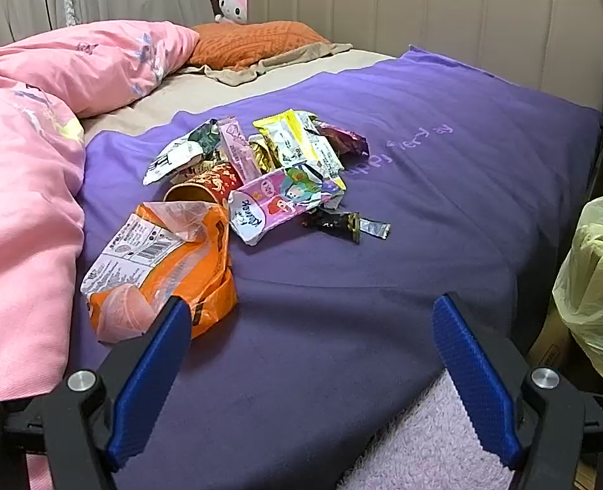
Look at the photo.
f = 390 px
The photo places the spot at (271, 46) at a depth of 969 mm.
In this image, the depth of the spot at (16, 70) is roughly 483 mm.
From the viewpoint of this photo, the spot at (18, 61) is 497 mm away.
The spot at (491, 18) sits 786 mm from the camera.
